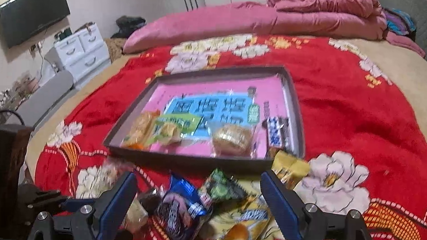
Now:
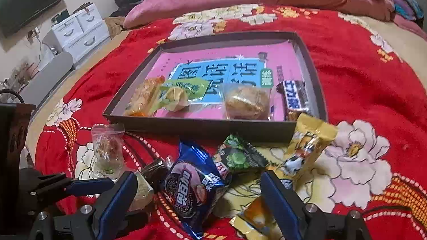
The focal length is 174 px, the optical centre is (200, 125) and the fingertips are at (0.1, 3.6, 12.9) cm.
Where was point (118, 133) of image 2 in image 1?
[117, 161]
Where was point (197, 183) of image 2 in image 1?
[184, 211]
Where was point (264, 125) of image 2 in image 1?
[244, 162]
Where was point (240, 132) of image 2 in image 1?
[224, 166]
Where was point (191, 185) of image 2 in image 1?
[179, 212]
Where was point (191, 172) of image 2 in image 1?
[179, 201]
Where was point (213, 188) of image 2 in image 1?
[197, 216]
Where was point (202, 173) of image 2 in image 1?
[188, 203]
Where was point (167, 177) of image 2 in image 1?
[159, 204]
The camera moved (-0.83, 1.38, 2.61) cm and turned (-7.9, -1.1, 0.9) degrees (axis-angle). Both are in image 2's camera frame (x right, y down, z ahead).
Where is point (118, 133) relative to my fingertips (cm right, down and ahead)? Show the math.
Same point in image 1: (117, 161)
Lens distortion: too large to triangulate
Depth ≈ 21.8 cm
Right of the camera ≈ -11.0 cm
Down from the camera ≈ 1.1 cm
Offset = (right, down, depth) - fingertips = (-11.0, 1.1, 21.8) - (0.1, 3.6, 12.9) = (-11.1, -2.5, 8.9) cm
Between the fingers? no
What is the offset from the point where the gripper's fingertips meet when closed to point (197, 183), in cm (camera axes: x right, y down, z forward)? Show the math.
Same point in image 1: (184, 211)
Lens distortion: small
With the camera's turn undone = (184, 211) rotated by (7.9, 1.1, -0.9) degrees = (189, 183)
Disparity in x = 189 - 197 = -8 px, too small to triangulate
Depth ≈ 12.8 cm
Right of the camera ≈ -0.2 cm
Down from the camera ≈ 4.5 cm
Offset = (right, down, depth) - fingertips = (-0.2, 4.5, 12.8) - (0.1, 3.6, 12.9) = (-0.3, 0.9, -0.1) cm
Between the fingers? yes
